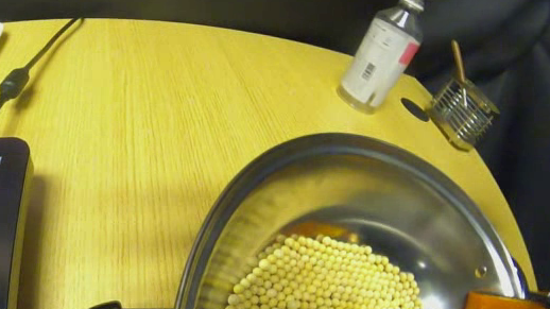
### Checking: how far is the surface at 375,166 from my camera right now?
The surface at 375,166 sits about 0.211 meters away.

### Compute the depth of the surface at 202,98 in camera coordinates.
Looks like 0.314 meters.

### How far is the surface at 211,78 from me, looking through this camera?
The surface at 211,78 sits about 0.345 meters away.

### What's the distance to the surface at 154,228 from the camera position?
I'd say 0.197 meters.

### Is the surface at 78,104 nearer the camera than the surface at 121,45, or is it the reverse?
It looks like the surface at 78,104 is nearer.

### how far apart the surface at 375,166 and the surface at 83,55
It's about 0.298 meters.

### Estimate the distance from the camera to the surface at 83,55.
Close to 0.305 meters.

